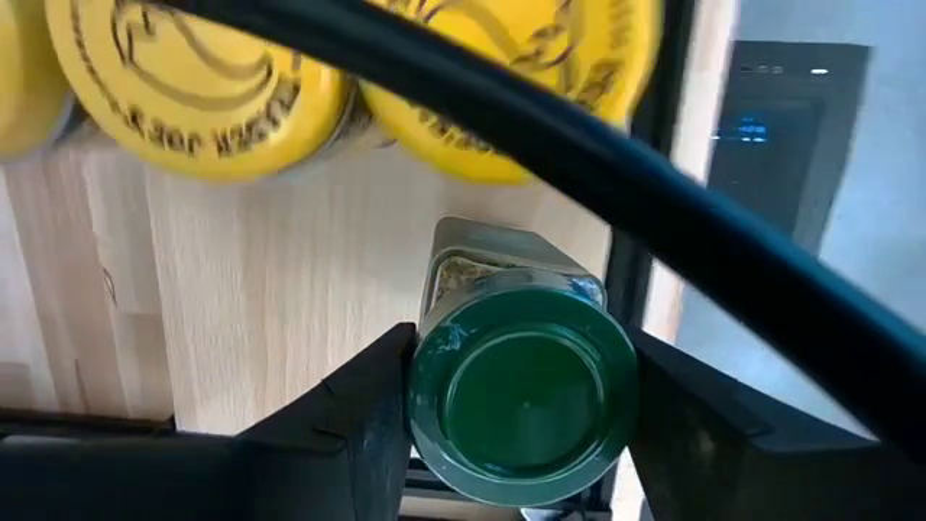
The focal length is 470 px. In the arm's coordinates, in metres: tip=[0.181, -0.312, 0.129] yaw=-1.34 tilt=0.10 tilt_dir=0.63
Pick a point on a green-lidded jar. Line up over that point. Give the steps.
Green-lidded jar: pixel (521, 392)
Going straight down, the gripper lands at: (516, 343)
Offset right in the image: about 0.000 m
Offset up in the image: about 0.000 m
Image right, in the arm's axes = (cos(yaw), sin(yaw)) = (cos(-1.34), sin(-1.34)) = (0.229, -0.973)
Image up, in the arm's axes = (-sin(yaw), cos(yaw)) = (0.973, 0.229)
Move = offset right * image right + offset up * image up = 0.000 * (0.229, -0.973) + 0.000 * (0.973, 0.229) = (0.000, 0.000) m
Target = tip + move = (0.181, -0.312) + (0.000, 0.000) = (0.181, -0.312) m
Distance to move = sqrt(0.000^2 + 0.000^2) = 0.000 m
Lined up before moving (within 0.02 m)? 0.000 < 0.02, so yes
